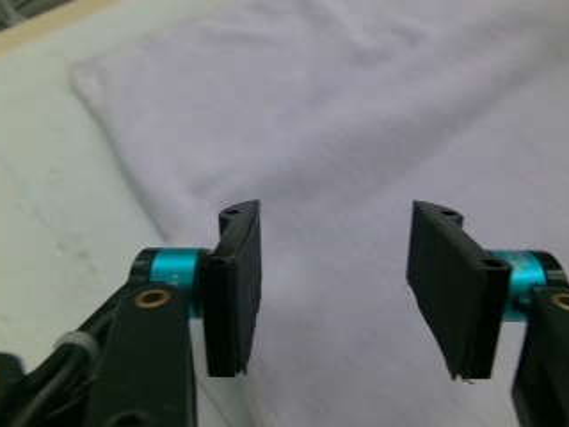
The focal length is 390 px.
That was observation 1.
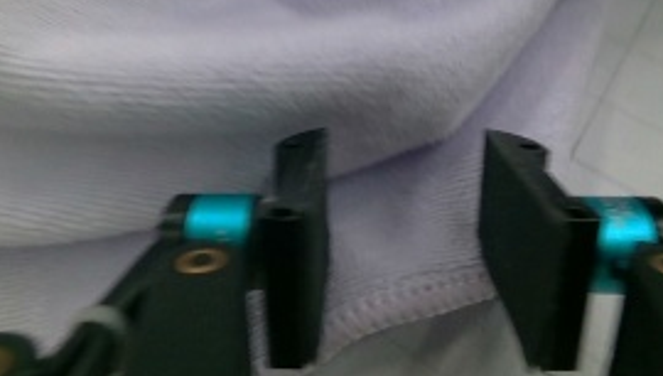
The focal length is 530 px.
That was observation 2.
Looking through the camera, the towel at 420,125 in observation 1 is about 0.22 meters away.
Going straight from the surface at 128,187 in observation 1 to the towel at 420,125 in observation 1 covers 0.17 meters.
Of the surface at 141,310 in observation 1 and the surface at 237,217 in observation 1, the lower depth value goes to the surface at 141,310 in observation 1.
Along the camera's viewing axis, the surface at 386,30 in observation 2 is 0.10 meters out.
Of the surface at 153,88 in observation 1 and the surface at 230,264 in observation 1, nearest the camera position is the surface at 230,264 in observation 1.
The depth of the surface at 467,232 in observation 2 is 0.10 meters.
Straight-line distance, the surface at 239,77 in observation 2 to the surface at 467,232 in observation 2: 0.05 meters.
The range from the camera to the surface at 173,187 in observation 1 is 0.21 meters.
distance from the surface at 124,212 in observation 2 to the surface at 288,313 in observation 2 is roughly 0.04 meters
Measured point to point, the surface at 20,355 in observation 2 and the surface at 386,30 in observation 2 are 0.08 meters apart.
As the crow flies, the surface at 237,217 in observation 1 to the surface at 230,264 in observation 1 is 0.02 meters.
